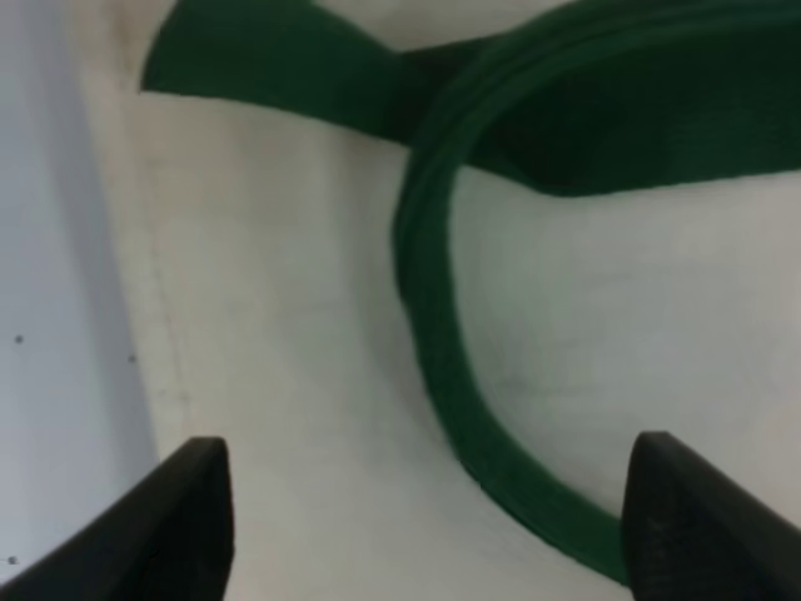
### Need the left-right offset of the cream fabric at pixel <289, 312> wrt the fingertips. Give it in metres.
Left: 0.04 metres

### Quick check: fingertips to the curved green strap at pixel <431, 312>, along the approach axis, how far? Give it in metres.
Approx. 0.10 metres

### How much more forward travel do the fingers need to be level with the cream fabric at pixel <289, 312>? Give it in metres.
Approx. 0.10 metres

